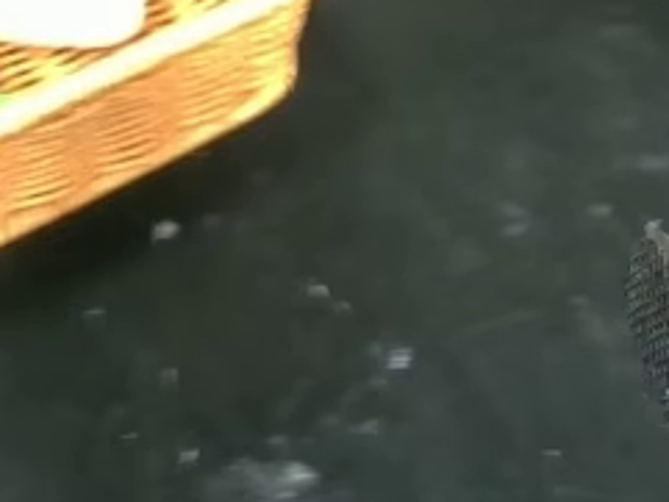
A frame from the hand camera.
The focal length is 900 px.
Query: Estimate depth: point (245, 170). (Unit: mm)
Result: Roughly 320 mm from the viewpoint.
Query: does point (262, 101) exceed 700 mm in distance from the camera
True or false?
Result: false
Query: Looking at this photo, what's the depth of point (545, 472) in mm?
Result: 294 mm or so.
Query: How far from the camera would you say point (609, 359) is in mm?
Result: Point (609, 359) sits about 319 mm away.
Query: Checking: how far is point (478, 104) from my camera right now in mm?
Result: Looks like 356 mm.
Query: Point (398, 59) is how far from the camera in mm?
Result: That's 357 mm.
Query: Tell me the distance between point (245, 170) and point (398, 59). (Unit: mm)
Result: About 81 mm.
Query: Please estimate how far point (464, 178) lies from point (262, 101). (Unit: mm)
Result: Around 79 mm.
